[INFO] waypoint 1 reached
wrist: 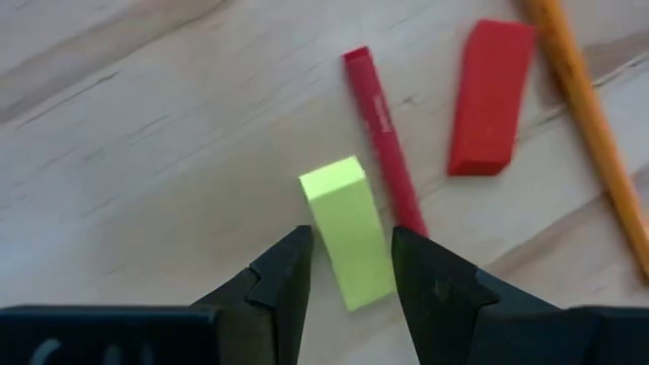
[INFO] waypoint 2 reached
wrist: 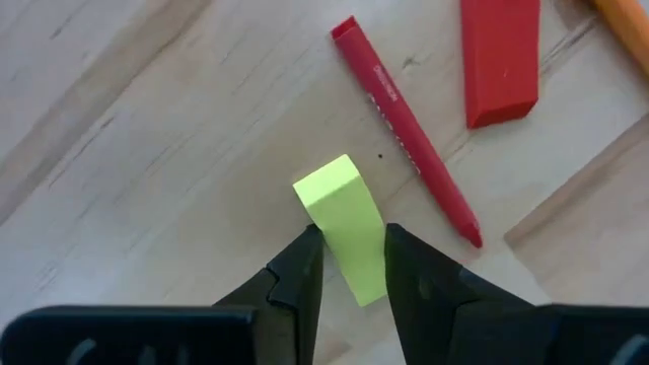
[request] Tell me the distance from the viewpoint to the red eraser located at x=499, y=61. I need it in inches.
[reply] 3.4 inches
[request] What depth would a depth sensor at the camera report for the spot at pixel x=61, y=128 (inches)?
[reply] 3.2 inches
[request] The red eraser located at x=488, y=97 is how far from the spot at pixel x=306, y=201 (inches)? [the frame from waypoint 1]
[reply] 2.7 inches
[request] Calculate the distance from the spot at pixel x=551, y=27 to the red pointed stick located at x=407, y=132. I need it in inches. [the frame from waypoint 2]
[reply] 1.8 inches
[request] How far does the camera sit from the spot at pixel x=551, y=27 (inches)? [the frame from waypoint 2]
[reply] 3.4 inches
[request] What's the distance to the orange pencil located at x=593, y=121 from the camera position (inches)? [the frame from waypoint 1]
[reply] 4.7 inches
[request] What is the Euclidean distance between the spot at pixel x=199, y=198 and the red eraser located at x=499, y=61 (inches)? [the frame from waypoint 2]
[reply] 3.5 inches
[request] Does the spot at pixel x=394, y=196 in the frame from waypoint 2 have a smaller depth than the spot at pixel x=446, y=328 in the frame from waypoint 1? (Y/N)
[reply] N
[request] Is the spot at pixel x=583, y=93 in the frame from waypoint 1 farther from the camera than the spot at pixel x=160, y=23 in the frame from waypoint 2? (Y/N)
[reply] Y
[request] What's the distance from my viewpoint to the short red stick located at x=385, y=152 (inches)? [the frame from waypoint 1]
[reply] 4.2 inches
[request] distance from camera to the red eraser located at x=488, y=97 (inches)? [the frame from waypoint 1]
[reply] 4.2 inches
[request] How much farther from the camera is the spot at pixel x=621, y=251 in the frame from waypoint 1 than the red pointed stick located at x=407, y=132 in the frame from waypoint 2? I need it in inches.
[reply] 2.1 inches
